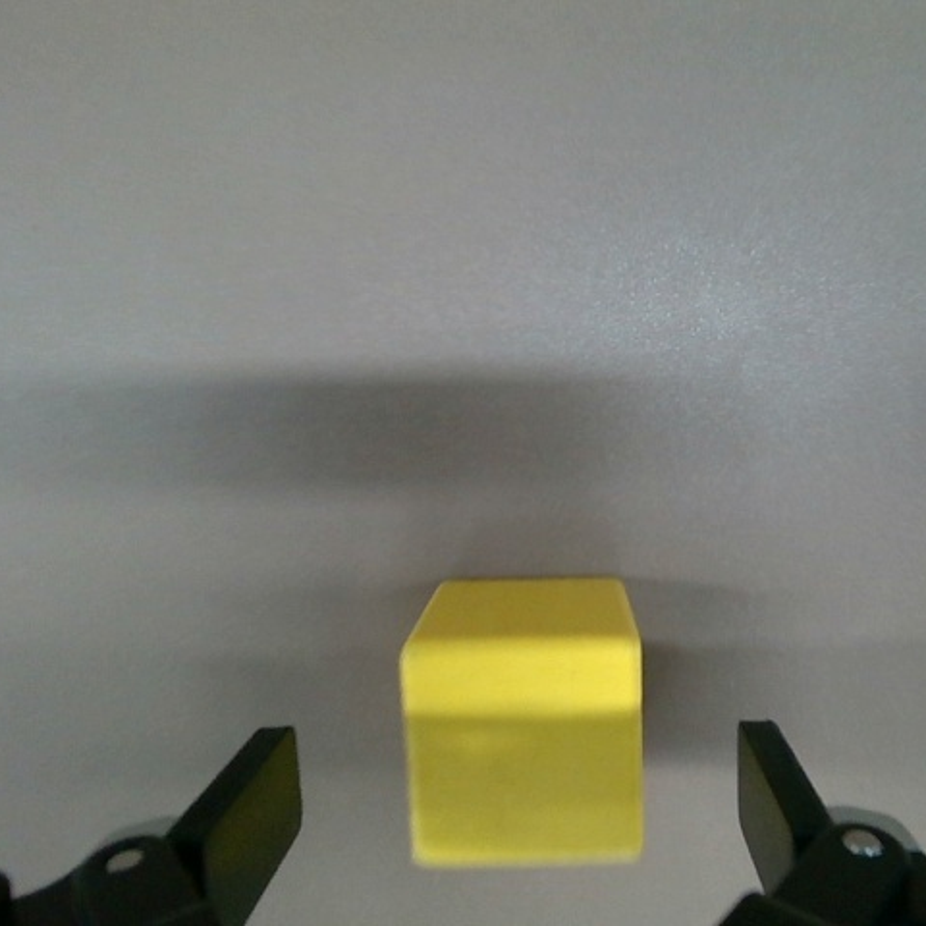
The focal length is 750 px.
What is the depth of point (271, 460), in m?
0.189
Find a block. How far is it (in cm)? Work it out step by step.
Position in the image: (517, 666)
Opposite edges: (521, 579), (521, 863)
Size in the image = 863 - 579 = 284 px
Physical size ~ 6.4 cm
Depth = focal length * physical size / size in the image = 750 * 6.4 / 284 = 16.9 cm
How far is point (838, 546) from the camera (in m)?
0.193
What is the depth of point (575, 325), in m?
0.186
